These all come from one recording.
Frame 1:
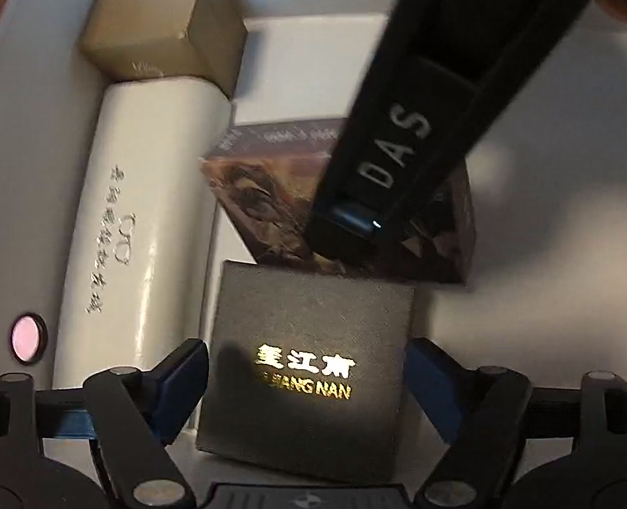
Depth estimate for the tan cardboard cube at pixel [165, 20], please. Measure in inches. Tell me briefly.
Roughly 7.2 in.
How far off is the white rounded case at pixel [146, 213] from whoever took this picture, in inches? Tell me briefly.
About 7.9 in from the camera.
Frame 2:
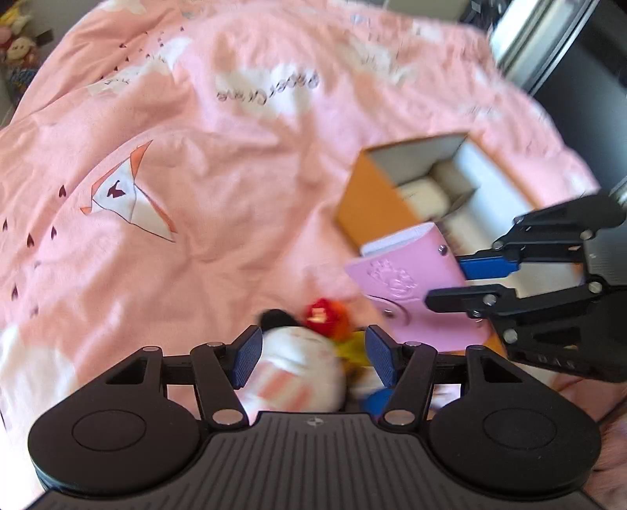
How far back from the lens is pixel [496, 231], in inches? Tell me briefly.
Roughly 14.6 in from the viewpoint.
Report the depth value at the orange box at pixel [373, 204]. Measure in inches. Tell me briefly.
10.8 in from the camera.
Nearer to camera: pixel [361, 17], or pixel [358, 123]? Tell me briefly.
Pretty sure it's pixel [358, 123].
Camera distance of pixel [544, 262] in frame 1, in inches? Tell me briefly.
Depth: 7.3 in.
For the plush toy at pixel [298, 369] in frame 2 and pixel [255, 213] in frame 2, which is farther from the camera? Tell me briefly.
It would be pixel [255, 213] in frame 2.
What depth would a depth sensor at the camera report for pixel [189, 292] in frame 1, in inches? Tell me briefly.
Somewhere near 7.9 in.
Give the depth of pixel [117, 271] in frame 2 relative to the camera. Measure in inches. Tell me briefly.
Its depth is about 7.3 in.
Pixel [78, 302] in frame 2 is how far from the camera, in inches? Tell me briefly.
It's 6.2 in away.
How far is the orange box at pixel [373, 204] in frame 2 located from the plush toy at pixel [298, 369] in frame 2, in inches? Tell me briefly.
Estimated: 6.6 in.
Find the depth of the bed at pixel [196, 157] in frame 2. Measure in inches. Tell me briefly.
Maybe 11.4 in.
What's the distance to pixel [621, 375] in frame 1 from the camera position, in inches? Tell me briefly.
6.7 in or so.
